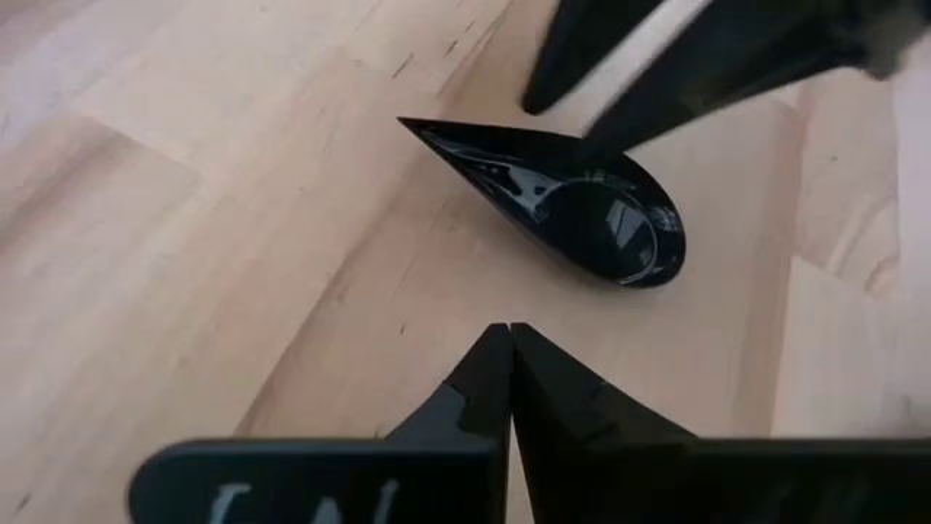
Need the black teardrop plate's length. A rough figure will do. Reply in plain English.
=> Physically, the black teardrop plate is about 0.08 m in length.
